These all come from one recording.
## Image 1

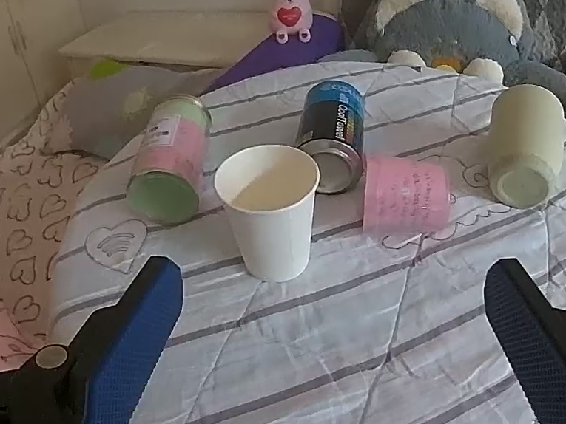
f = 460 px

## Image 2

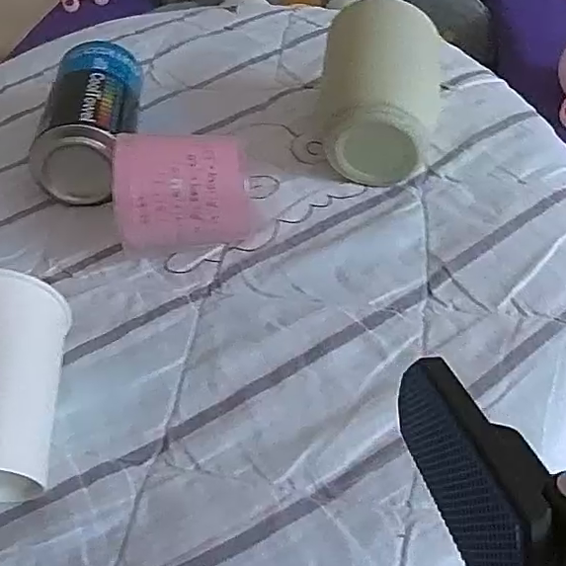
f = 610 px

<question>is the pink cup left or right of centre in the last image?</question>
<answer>left</answer>
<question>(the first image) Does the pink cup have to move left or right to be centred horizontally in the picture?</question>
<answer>left</answer>
